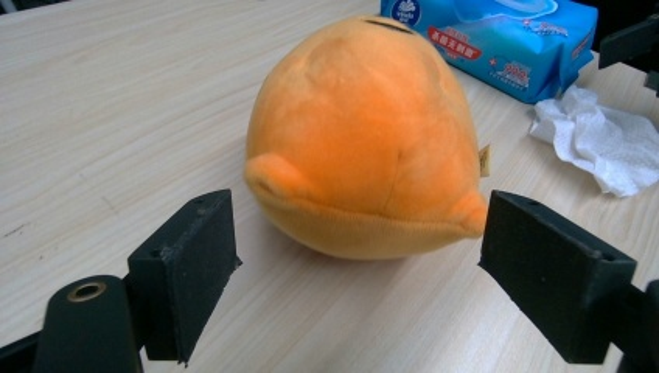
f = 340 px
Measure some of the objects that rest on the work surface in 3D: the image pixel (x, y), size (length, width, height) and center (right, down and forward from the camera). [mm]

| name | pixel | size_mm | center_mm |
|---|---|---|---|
| orange plush toy | [362, 145] | [101, 88, 112] | [13, -9, 174] |

